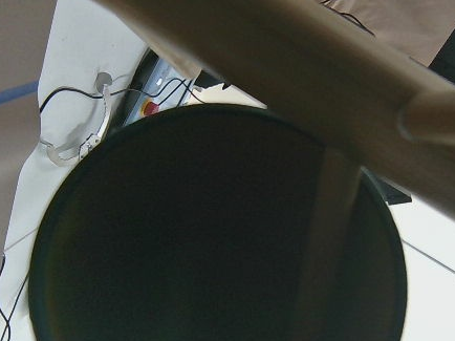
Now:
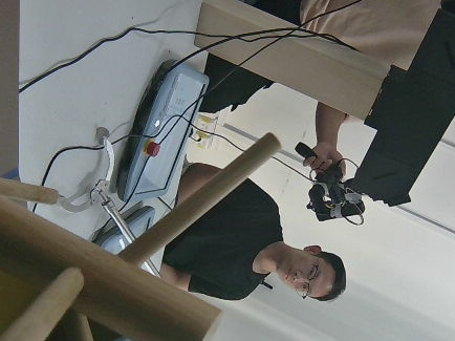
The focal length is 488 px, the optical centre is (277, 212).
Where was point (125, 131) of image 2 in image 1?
[123, 85]
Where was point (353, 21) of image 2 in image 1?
[360, 12]
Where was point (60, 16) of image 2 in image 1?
out of view
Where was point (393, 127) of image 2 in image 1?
hidden
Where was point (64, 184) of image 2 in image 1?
[54, 130]
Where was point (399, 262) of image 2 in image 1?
hidden
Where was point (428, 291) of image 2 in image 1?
hidden
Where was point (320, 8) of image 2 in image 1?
out of view
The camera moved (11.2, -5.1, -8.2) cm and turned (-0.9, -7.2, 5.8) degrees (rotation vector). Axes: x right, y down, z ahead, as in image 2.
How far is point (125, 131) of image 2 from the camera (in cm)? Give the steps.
Same point in image 1: (123, 85)
Lens distortion: small
Corrected for the turn = (123, 85) rotated by (0.9, 7.2, -5.8) degrees = (176, 94)
Parallax in x = 176 − 125 = 51 px
Pixels from centre = 176 − 277 = -101 px
Depth = (focal length × move right − pixels from centre × move ahead) ÷ parallax = (488 × 11.2 − (-101) × (-8.2)) ÷ 51 = (5465.6 − 828.2) ÷ 51 = 4637.4 ÷ 51 = 90.9 cm
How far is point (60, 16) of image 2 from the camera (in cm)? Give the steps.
Same point in image 1: out of view, so can't triangulate
Depth by eye ≈ 61.1 cm
